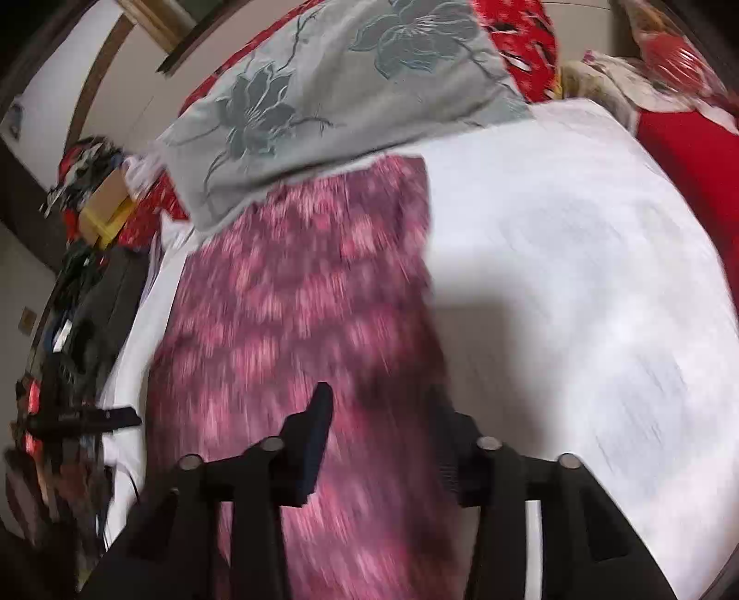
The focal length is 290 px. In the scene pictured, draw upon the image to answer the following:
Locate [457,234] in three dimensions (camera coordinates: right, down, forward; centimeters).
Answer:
(6.6, -6.3, 21.4)

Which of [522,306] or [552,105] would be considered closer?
[522,306]

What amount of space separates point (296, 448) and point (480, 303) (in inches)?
5.73

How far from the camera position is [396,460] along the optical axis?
0.490 feet

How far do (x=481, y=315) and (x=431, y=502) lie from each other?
4.64 inches

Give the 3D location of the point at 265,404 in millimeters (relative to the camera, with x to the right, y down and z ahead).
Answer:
(-88, 73, 209)

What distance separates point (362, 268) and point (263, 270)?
13.4 centimetres

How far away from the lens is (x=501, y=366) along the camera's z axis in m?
0.152

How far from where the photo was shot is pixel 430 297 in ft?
0.647

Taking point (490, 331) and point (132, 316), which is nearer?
point (490, 331)

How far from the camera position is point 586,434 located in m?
0.110

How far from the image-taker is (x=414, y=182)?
0.809 ft

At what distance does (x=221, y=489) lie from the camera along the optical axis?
61 mm

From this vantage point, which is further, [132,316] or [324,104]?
[132,316]

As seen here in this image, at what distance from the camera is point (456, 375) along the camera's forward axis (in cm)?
16.3

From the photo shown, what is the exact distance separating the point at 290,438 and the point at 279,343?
0.165 m

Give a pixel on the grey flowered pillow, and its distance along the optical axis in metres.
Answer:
[333, 93], 0.276 metres

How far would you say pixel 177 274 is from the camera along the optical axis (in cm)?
51.0

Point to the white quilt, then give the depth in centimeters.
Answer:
[578, 277], 15.0 centimeters
